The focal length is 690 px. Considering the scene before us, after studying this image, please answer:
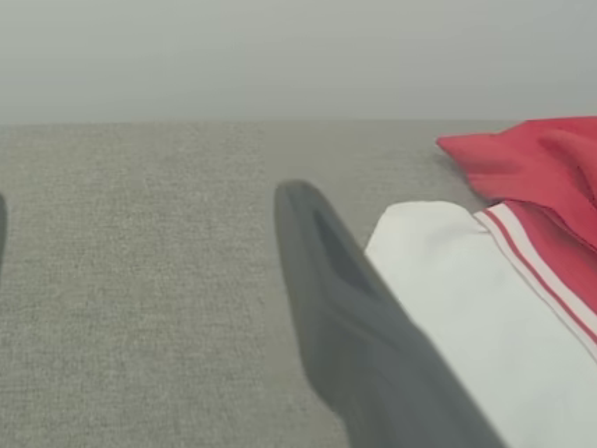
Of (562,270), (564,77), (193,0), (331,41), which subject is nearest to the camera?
(562,270)

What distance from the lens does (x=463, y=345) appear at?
294 mm

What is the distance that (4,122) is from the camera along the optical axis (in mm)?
564

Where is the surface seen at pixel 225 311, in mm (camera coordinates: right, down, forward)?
(-31, 37, 289)

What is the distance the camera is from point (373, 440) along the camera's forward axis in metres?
0.074

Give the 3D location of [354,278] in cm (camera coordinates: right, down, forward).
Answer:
(0.6, 0.6, 8.6)

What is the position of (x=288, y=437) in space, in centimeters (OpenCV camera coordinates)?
(-0.5, 7.3, 24.8)

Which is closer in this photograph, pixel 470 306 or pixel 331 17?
pixel 470 306

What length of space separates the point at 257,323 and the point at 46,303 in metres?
0.087

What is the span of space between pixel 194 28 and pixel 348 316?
1.715 feet

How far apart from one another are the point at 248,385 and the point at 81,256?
0.099 metres

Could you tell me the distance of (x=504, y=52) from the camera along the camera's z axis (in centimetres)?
66.7

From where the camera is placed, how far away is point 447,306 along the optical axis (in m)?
0.312

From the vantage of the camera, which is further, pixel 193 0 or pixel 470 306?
pixel 193 0

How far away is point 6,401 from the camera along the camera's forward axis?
0.776ft

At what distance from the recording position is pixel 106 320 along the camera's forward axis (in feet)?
0.899

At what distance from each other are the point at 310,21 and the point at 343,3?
1.25 inches

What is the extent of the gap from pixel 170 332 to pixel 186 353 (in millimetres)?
12

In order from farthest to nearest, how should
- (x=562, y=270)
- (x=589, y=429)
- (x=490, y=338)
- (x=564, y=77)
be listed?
1. (x=564, y=77)
2. (x=562, y=270)
3. (x=490, y=338)
4. (x=589, y=429)

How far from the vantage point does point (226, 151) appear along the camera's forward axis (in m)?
0.405

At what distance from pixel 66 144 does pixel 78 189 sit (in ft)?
0.173

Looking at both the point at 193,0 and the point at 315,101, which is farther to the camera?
the point at 315,101

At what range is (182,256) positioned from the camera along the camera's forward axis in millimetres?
314
